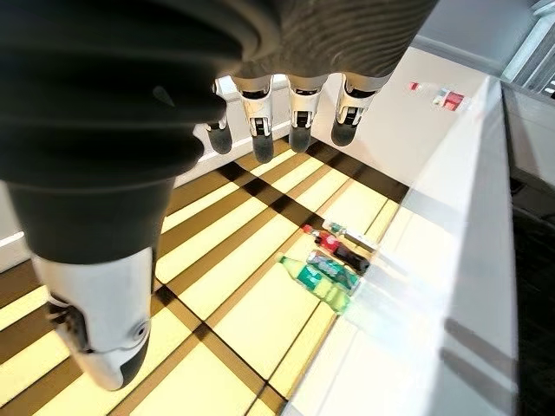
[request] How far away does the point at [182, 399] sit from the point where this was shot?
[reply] That's 56.7 centimeters.
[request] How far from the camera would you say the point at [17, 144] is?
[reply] The camera is 5.5 centimeters from the point at [17, 144].
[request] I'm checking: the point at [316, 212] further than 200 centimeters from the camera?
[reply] No.
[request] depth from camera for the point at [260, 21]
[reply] Depth: 7.0 centimeters.
